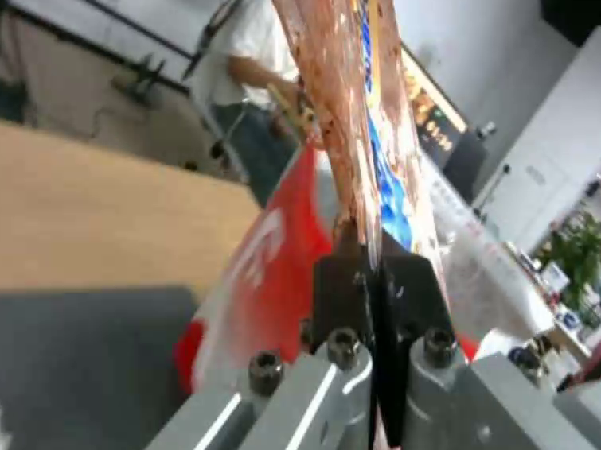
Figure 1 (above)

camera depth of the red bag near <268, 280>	0.29 metres
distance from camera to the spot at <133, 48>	3.04 metres
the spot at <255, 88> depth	1.95 metres
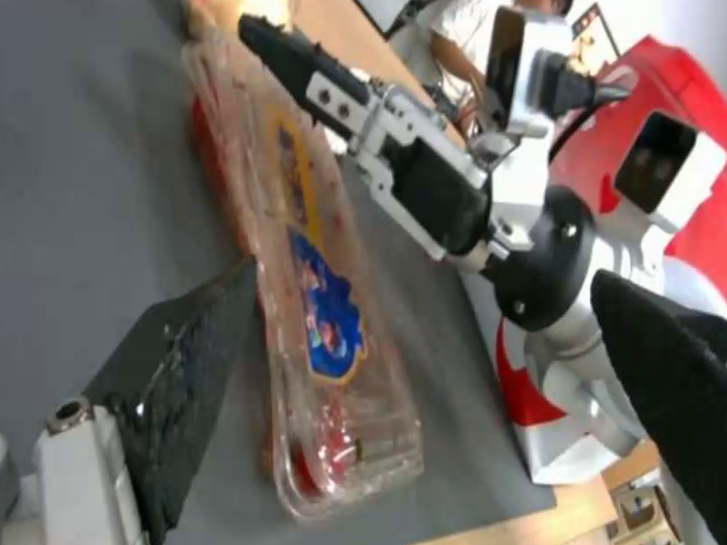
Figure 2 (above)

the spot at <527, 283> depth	0.22 metres
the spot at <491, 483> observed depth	0.35 metres
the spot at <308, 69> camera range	0.20 metres
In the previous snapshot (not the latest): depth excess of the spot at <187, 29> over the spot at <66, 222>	2.73 metres
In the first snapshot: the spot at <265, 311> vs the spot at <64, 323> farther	the spot at <64, 323>
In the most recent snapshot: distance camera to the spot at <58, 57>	0.21 metres
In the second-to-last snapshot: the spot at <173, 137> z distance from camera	2.84 metres
